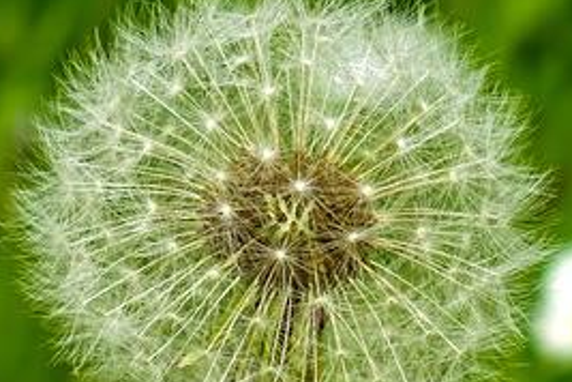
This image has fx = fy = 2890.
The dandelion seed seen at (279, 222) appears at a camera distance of 24.2 centimeters.
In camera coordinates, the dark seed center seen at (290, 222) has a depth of 24.2 centimeters.
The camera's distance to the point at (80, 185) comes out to 25.9 centimeters.
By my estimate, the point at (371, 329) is 25.0 centimeters from the camera.
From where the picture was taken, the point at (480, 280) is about 25.7 centimeters away.
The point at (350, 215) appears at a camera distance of 24.6 centimeters.
